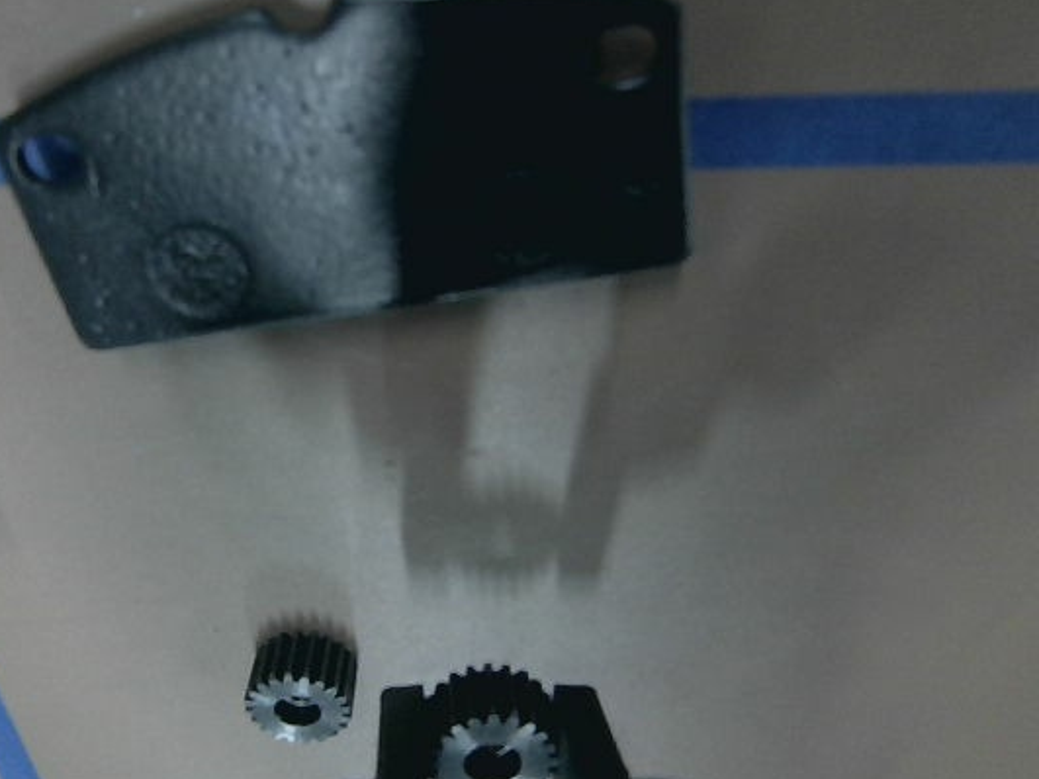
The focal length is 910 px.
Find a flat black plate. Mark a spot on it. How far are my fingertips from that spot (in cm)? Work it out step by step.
Where the fingertips would meet: at (488, 742), depth ~ 16.0 cm
Flat black plate: at (376, 161), depth ~ 11.8 cm
Forward = object depth - fingertip depth = 11.8 - 16.0 = -4.2 cm
Right of the fingertips ~ -1.8 cm
Down from the fingertips ~ -9.1 cm
Total distance = sqrt(forward**2 + right**2 + down**2) = sqrt((-4.2)**2 + (-1.8)**2 + (-9.1)**2) = 10.2 cm
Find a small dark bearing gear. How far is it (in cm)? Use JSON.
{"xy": [492, 758], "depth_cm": 14.9}
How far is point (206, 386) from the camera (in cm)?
15.1
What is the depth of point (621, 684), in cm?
18.8
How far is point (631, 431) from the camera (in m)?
0.15
